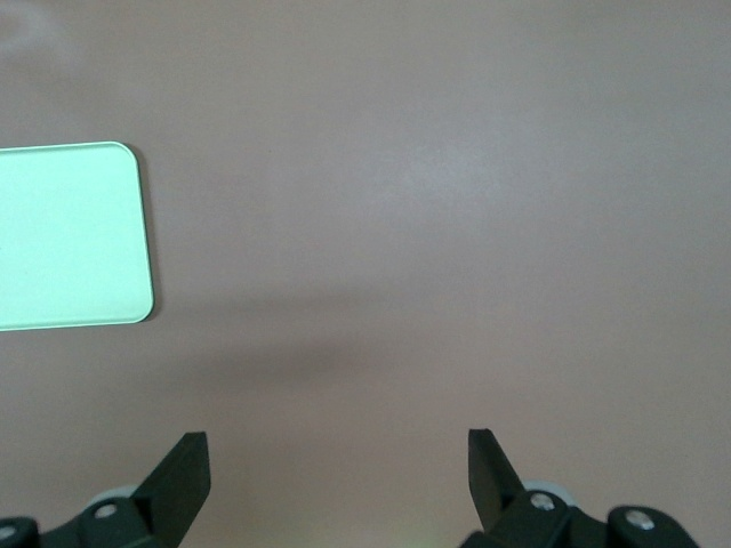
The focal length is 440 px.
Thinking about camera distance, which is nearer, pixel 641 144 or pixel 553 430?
pixel 641 144

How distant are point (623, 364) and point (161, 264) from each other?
27.97 inches

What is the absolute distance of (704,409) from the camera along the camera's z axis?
668mm

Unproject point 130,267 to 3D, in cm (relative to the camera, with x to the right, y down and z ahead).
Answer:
(-35.4, -1.2, 65.5)

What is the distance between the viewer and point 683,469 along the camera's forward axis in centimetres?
68.1

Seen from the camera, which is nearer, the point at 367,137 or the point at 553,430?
the point at 367,137

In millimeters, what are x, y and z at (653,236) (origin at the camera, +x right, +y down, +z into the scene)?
(416, -57, 639)

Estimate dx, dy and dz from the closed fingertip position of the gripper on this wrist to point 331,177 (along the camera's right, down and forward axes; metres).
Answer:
(-0.042, -0.202, 0.474)

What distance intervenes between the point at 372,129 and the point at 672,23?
0.435 m

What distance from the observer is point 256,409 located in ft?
2.240

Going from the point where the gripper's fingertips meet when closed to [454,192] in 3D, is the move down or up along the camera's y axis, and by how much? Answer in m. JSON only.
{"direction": "up", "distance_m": 0.180}

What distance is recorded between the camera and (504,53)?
2.009ft

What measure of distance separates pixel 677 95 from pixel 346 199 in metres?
0.488

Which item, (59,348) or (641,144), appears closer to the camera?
(641,144)

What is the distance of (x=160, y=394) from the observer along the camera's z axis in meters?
0.683

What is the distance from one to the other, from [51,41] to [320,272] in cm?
50.2

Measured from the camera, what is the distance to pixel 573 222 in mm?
639

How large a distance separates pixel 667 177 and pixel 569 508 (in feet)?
2.229

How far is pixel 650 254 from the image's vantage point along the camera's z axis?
2.105 ft

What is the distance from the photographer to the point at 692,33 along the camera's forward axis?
0.604m

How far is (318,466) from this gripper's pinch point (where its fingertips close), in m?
0.584

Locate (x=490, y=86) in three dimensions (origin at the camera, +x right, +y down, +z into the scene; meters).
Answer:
(0.172, -0.267, 0.618)

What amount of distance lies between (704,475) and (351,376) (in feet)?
1.870

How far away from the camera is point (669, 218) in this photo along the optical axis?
24.99 inches

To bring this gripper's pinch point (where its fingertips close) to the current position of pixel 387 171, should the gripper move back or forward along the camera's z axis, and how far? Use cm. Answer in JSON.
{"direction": "forward", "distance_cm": 47.2}
